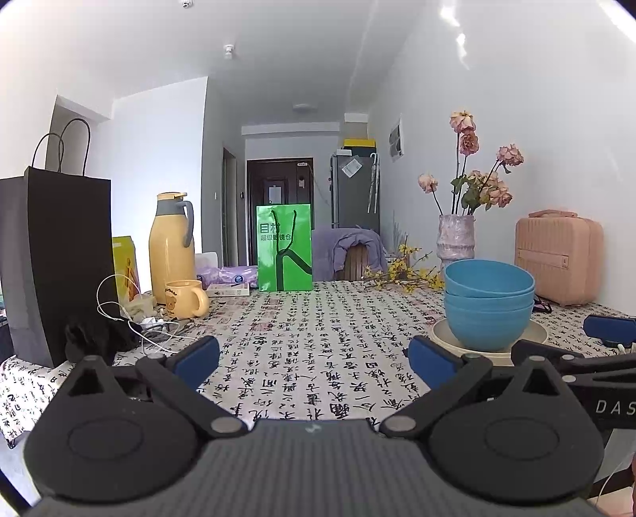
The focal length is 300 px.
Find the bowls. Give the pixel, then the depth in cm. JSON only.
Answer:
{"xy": [489, 302], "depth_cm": 32.7}

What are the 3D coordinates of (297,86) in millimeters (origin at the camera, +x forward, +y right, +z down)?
(3157, -207, -2176)

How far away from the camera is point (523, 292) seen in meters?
0.316

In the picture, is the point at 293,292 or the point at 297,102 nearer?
the point at 293,292

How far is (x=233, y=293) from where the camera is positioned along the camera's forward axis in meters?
0.844

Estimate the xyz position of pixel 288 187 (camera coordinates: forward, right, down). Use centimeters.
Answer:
(504.1, -45.3, -134.1)

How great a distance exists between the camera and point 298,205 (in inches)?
35.07

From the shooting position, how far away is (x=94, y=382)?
72 mm

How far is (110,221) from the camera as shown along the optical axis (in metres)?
0.520

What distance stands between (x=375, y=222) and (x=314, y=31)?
2207 mm

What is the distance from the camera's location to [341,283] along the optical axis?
1013 millimetres

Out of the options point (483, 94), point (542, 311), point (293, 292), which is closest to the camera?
point (542, 311)

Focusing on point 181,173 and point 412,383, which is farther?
point 181,173

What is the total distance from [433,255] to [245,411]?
186.5cm

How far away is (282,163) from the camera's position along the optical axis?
196.34 inches

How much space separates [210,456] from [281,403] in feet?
0.970

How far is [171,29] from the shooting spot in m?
1.716

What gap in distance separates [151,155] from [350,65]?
237.0 centimetres
